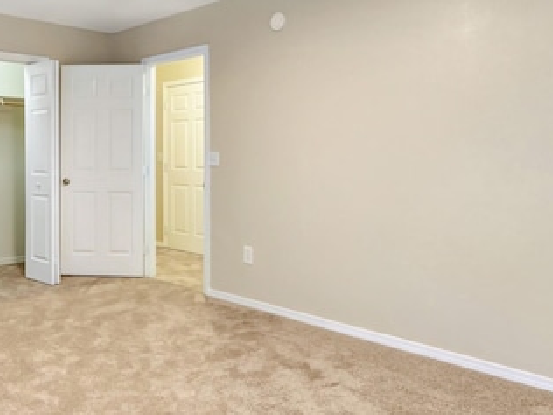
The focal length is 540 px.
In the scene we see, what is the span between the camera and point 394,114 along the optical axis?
3375mm

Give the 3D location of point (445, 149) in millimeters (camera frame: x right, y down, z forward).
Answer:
(917, -337, 3211)

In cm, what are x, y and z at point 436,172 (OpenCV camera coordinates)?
(88, -21, 325)

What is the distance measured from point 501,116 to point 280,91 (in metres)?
1.47

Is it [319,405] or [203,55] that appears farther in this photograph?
[203,55]

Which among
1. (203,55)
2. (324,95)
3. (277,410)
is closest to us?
(277,410)

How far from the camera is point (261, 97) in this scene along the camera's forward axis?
4.01 meters

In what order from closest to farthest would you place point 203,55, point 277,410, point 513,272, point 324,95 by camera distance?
point 277,410, point 513,272, point 324,95, point 203,55

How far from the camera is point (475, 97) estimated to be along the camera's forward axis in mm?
3079

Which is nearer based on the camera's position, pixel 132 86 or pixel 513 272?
pixel 513 272

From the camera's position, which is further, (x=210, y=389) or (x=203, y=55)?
(x=203, y=55)

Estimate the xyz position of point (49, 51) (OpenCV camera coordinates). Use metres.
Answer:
(-2.12, -1.46, 4.71)

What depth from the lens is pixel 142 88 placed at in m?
4.84

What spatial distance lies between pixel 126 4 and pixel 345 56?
1.92 m

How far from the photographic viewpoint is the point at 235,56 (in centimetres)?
415

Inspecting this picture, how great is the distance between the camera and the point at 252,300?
13.8 feet

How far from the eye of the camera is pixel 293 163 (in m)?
3.88

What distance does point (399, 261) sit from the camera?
135 inches

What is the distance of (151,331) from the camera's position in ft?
11.5

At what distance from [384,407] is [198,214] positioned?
404cm

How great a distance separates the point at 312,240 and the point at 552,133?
157 cm

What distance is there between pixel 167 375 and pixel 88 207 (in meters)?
2.54

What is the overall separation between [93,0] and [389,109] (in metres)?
2.48
